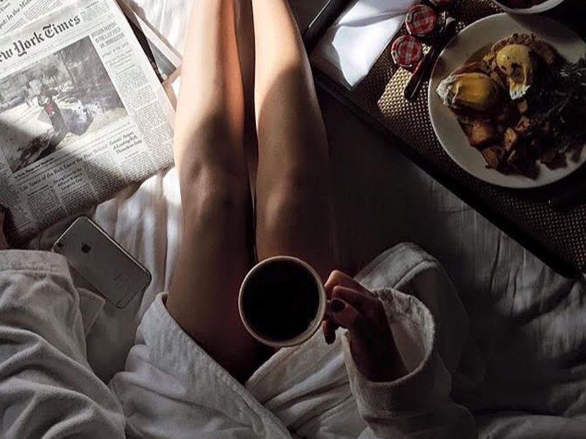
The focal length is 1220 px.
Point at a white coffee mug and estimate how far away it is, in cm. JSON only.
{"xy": [318, 310], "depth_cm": 124.5}
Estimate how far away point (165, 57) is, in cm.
168.2
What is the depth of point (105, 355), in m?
1.559
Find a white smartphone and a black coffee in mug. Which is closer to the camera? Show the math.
White smartphone: pixel (102, 261), depth: about 160.5 cm
Black coffee in mug: pixel (280, 299), depth: about 126.8 cm
Depths: 126.8 < 160.5
Closer: black coffee in mug
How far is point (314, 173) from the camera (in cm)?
143.5
